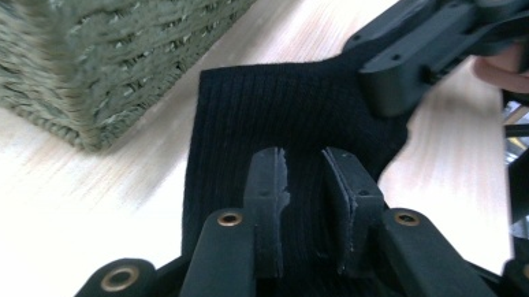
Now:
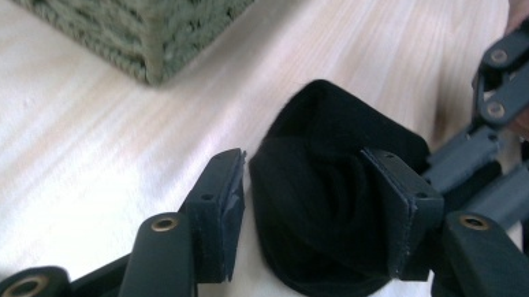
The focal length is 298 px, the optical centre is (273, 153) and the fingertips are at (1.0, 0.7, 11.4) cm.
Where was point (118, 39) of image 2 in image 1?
[47, 112]
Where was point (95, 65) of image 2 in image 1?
[31, 134]
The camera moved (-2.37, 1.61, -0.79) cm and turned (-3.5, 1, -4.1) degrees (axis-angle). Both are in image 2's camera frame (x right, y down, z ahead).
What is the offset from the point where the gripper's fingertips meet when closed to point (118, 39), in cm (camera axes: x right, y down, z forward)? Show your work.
In image 1: (47, 112)
Lens distortion: small
Without the rotation = (47, 112) rotated by (3.5, -1, 4.1) degrees = (40, 76)
Parallax in x = 40 - 118 = -78 px
Pixels from centre = 40 - 273 = -233 px
Depth = (focal length × move right - pixels from centre × move ahead) / parallax = (298 × (-2.37) - (-233) × (-0.79)) / (-78) = (-706.26 - 184.07) / (-78) = -890.33 / (-78) = 11.4 cm
Right of the camera = (x - centre x) × depth / focal length = (118 - 273) × 11.4 / 298 = -5.9 cm
Down from the camera = (y - centre y) × depth / focal length = (39 - 153) × 11.4 / 298 = -4.4 cm
Offset = (right, down, depth) - fingertips = (-5.9, -4.4, 11.4) - (1.0, 0.7, 11.4) = (-6.9, -5.1, 0.0) cm
Between the fingers? no
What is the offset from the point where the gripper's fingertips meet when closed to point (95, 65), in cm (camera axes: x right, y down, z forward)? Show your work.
In image 1: (31, 134)
Lens distortion: small
Without the rotation = (31, 134) rotated by (3.5, -1, 4.1) degrees = (23, 97)
Parallax in x = 23 - 95 = -72 px
Pixels from centre = 23 - 273 = -250 px
Depth = (focal length × move right - pixels from centre × move ahead) / parallax = (298 × (-2.37) - (-250) × (-0.79)) / (-72) = (-706.26 - 197.5) / (-72) = -903.76 / (-72) = 12.6 cm
Right of the camera ≈ -7.7 cm
Down from the camera ≈ -3.8 cm
Offset = (right, down, depth) - fingertips = (-7.7, -3.8, 12.6) - (1.0, 0.7, 11.4) = (-8.7, -4.5, 1.2) cm
Between the fingers? no
